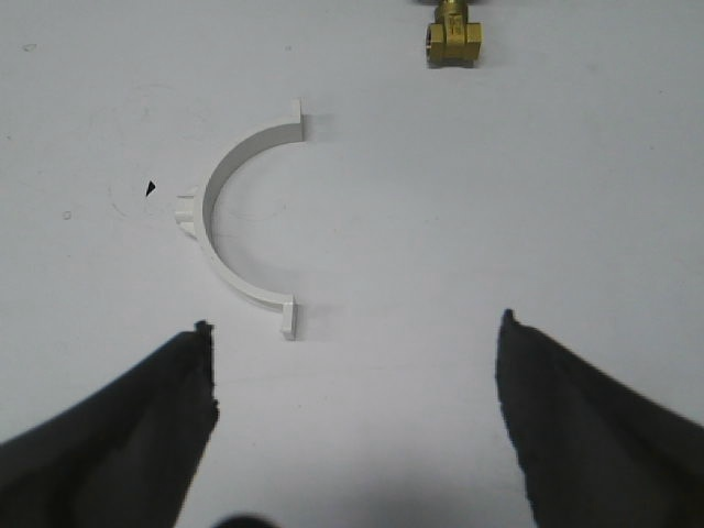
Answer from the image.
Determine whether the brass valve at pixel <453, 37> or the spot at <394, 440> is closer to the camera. spot at <394, 440>
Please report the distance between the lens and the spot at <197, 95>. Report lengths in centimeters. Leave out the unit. 36.9
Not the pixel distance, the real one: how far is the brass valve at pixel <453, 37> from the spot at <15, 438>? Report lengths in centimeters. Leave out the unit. 35.0
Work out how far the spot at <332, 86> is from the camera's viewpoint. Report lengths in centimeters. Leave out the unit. 37.3
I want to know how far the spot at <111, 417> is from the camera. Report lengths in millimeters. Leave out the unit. 83
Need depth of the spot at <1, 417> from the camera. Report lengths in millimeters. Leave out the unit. 285
